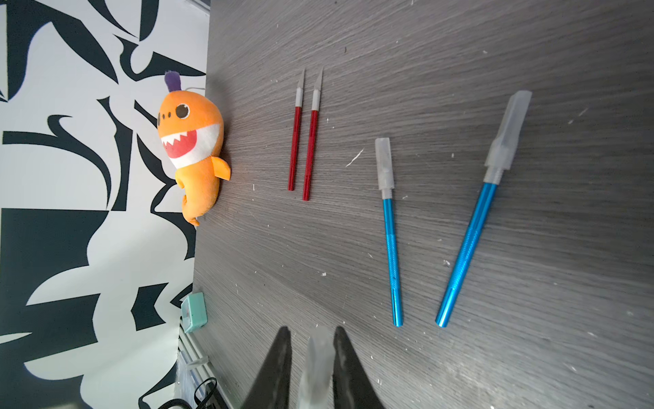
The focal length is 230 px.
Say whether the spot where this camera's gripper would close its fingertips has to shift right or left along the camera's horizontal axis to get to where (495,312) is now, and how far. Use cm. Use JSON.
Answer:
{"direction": "right", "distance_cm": 11.1}

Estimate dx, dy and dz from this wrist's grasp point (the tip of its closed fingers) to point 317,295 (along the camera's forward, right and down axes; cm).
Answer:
(15.9, 0.1, 4.2)

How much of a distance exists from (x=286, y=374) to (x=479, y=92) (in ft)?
0.62

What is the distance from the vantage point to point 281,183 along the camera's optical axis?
310mm

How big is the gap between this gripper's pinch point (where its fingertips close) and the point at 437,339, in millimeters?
120

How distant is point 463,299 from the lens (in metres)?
0.15

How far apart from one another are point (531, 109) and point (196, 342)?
66.2 cm

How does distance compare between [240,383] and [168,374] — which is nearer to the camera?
[240,383]

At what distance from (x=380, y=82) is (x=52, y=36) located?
598mm

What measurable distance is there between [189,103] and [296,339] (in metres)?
0.37

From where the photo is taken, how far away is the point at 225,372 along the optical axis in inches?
16.28

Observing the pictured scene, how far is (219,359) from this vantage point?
1.423ft

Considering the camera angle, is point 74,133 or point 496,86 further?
point 74,133

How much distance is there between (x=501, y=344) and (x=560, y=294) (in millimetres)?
42

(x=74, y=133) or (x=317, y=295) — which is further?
(x=74, y=133)

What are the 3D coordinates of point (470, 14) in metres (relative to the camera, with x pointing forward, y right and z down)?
(0.157, 0.107, -0.123)

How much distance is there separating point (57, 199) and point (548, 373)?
0.70m

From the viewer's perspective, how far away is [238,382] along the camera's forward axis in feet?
1.24

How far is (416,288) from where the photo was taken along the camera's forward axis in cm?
17.7

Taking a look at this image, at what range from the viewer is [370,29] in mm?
215

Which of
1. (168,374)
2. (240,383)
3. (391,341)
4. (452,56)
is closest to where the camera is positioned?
(452,56)

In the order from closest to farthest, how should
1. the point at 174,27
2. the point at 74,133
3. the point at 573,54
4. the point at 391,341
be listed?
the point at 573,54
the point at 391,341
the point at 74,133
the point at 174,27

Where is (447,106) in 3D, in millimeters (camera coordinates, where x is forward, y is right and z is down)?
(166, 96, -67)

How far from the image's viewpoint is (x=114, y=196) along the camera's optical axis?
0.49m

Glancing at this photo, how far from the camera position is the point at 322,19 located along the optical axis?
26.2 cm

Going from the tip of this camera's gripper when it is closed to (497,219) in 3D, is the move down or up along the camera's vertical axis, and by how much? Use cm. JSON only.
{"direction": "up", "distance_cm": 4.3}

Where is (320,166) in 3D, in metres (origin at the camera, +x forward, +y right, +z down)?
(0.257, 0.005, -0.042)
